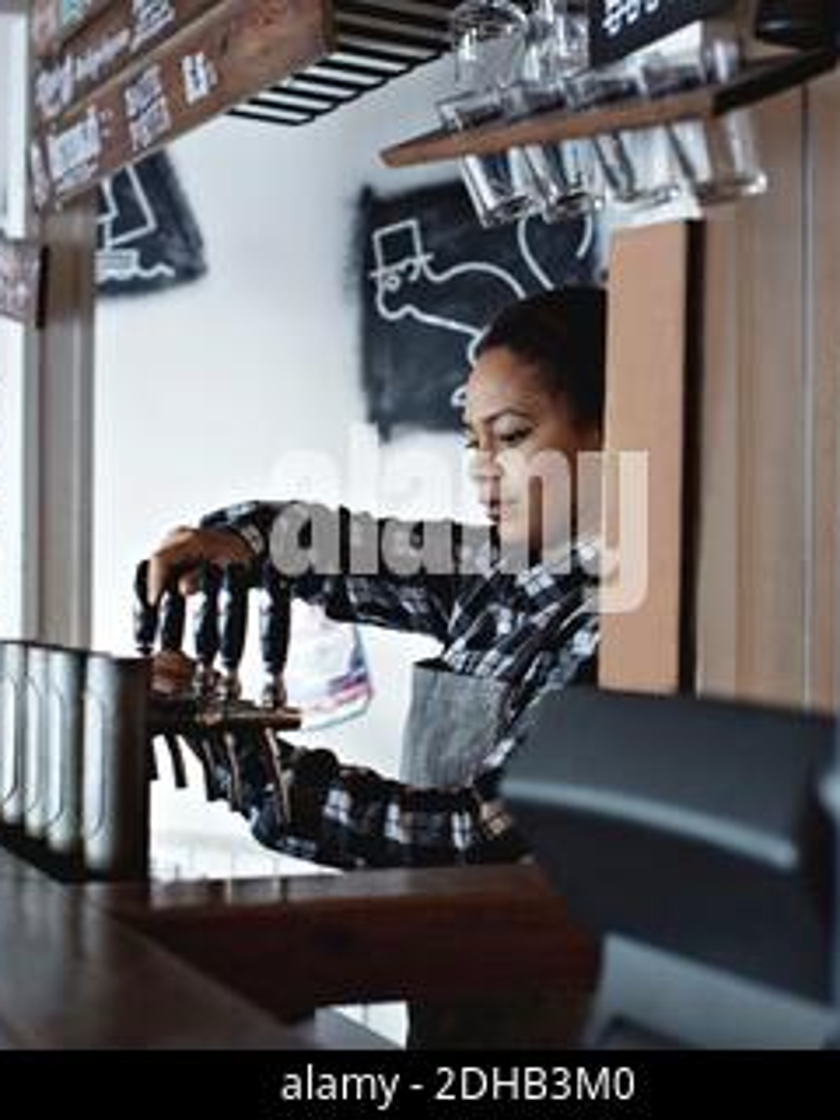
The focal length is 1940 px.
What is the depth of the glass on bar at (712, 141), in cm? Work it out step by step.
Edges: (698, 37), (734, 202)
Actual span: about 13.2 cm
Span in pixels = sqrt((734 - 698)^2 + (202 - 37)^2) = 169 px
Depth = focal length * actual span / span in pixels = 1940 * 13.2 / 169 = 151.5 cm
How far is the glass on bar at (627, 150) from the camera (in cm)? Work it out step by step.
Edges: (592, 70), (649, 209)
Actual span: about 12.2 cm
Span in pixels = sqrt((649 - 592)^2 + (209 - 70)^2) = 150 px
Depth = focal length * actual span / span in pixels = 1940 * 12.2 / 150 = 157.8 cm
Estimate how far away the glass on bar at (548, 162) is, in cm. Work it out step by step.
Edges: (538, 82), (567, 218)
Actual span: about 11.9 cm
Span in pixels = sqrt((567 - 538)^2 + (218 - 82)^2) = 139 px
Depth = focal length * actual span / span in pixels = 1940 * 11.9 / 139 = 166.1 cm
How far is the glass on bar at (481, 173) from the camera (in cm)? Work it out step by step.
Edges: (465, 90), (512, 222)
Actual span: about 12.6 cm
Span in pixels = sqrt((512 - 465)^2 + (222 - 90)^2) = 140 px
Depth = focal length * actual span / span in pixels = 1940 * 12.6 / 140 = 174.6 cm
